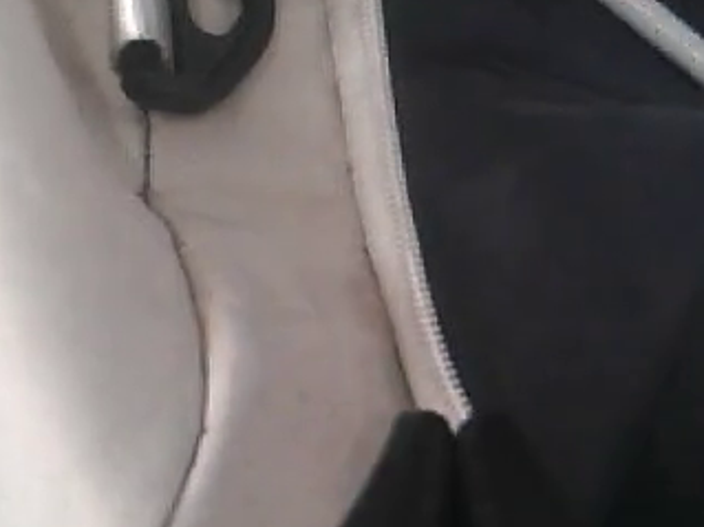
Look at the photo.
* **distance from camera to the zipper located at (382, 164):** 7 inches
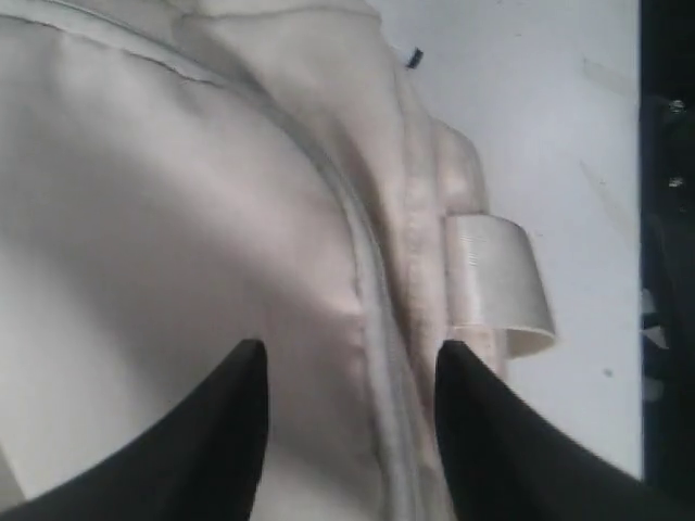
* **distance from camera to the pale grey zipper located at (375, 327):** 6 inches
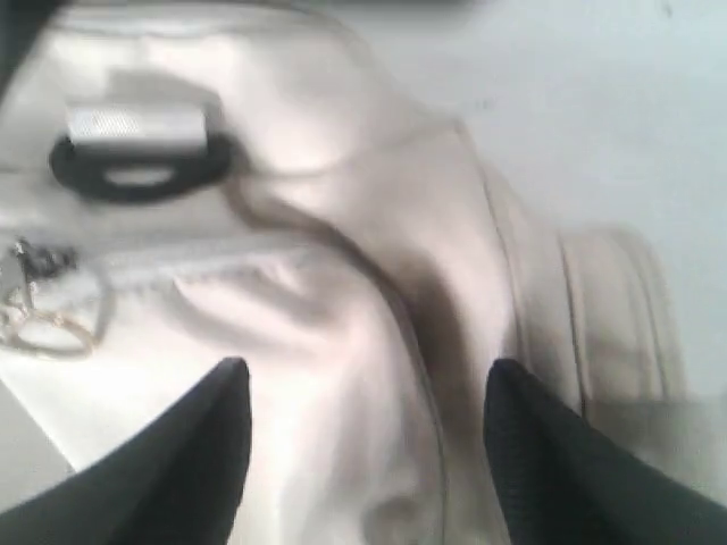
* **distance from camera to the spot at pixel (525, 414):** 4 inches
